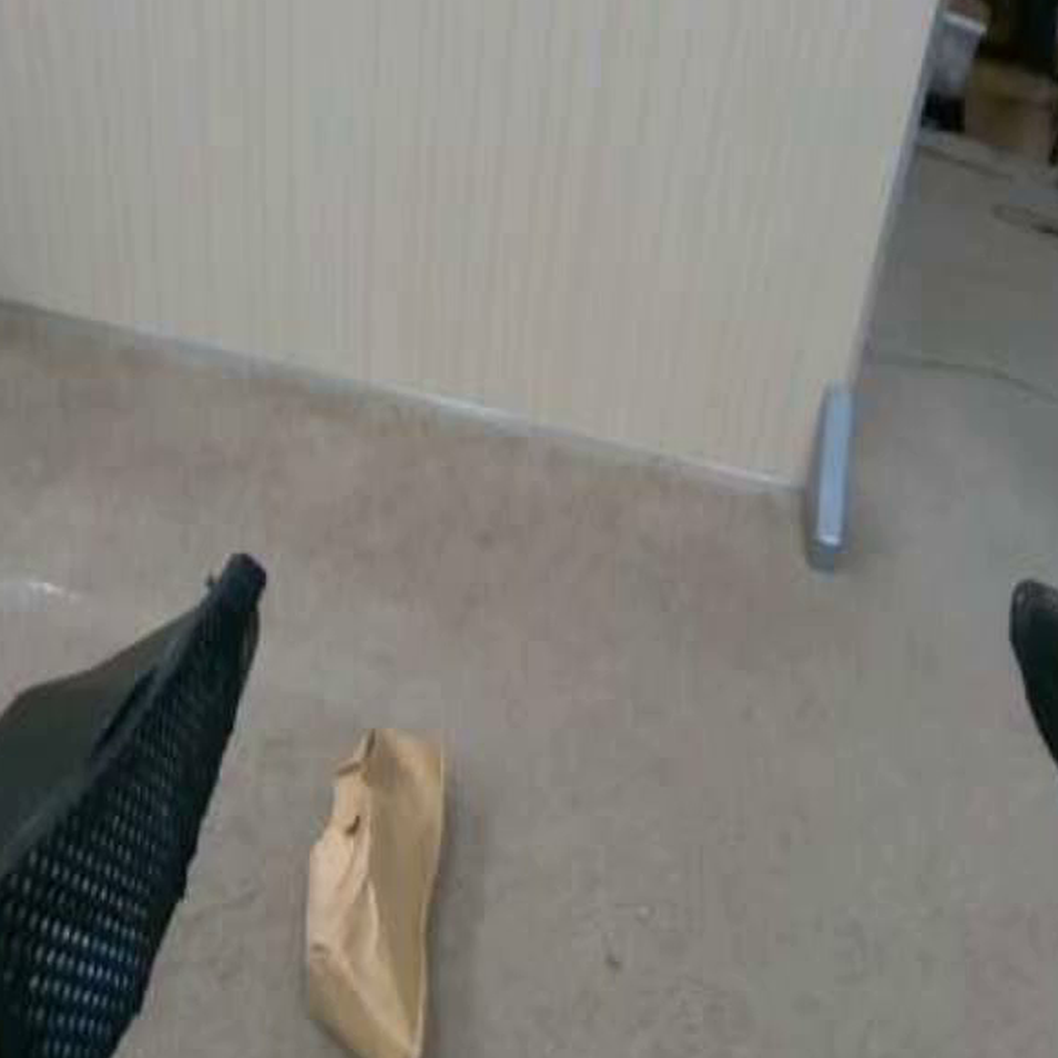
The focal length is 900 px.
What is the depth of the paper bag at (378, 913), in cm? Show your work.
Actual span ≈ 7.7 cm
Edge pixels: (306, 907), (433, 919)
Span in the image = √((433 − 306)² + (919 − 907)²) = 128 px
Depth = focal length × actual span / span in the image = 900 × 7.7 / 128 = 54.1 cm
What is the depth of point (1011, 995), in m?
0.623
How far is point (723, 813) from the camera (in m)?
0.703
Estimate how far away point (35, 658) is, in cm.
69.0
